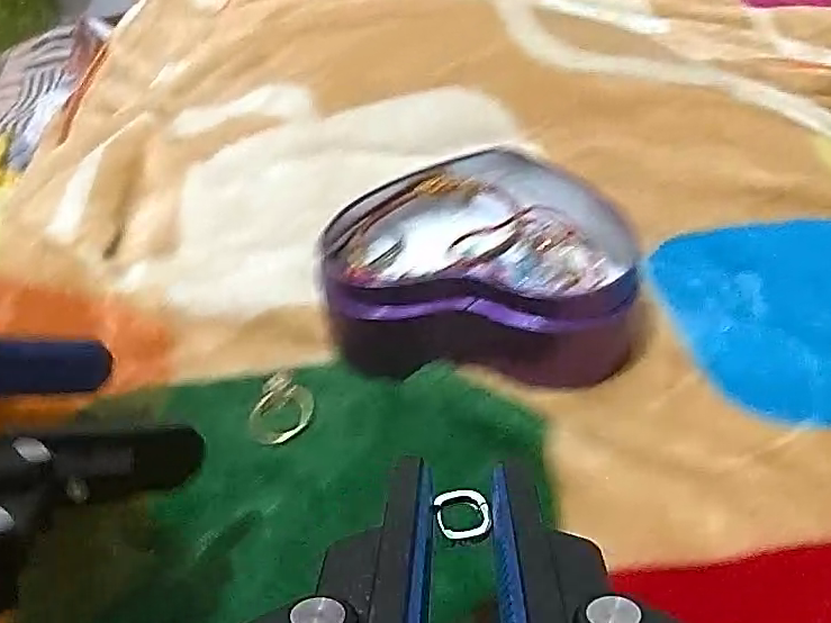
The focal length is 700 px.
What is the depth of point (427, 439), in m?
0.192
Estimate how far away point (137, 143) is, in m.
0.341
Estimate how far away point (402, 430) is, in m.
0.197
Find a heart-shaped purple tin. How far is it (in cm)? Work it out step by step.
Pixel: (482, 313)
Endpoints: (317, 253), (640, 275)
Span in the image = sqrt((640 - 317)**2 + (275 - 253)**2) = 324 px
True span ~ 9.9 cm
Distance from the camera = focal length * true span / span in the image = 700 * 9.9 / 324 = 21.4 cm
